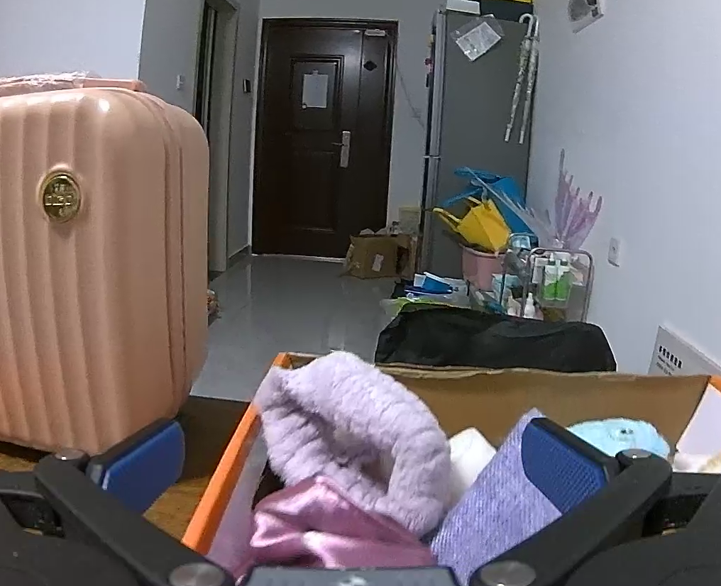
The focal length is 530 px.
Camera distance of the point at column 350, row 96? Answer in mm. 4332
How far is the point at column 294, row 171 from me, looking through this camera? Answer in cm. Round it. 451
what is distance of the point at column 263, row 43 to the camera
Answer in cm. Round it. 423
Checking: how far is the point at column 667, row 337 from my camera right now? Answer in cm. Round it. 120
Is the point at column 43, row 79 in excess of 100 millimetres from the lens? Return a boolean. True
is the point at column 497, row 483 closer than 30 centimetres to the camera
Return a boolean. True
